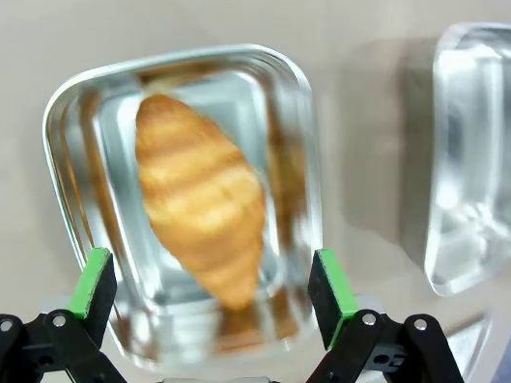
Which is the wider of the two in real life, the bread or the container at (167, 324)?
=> container
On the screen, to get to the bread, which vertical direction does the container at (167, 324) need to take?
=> up
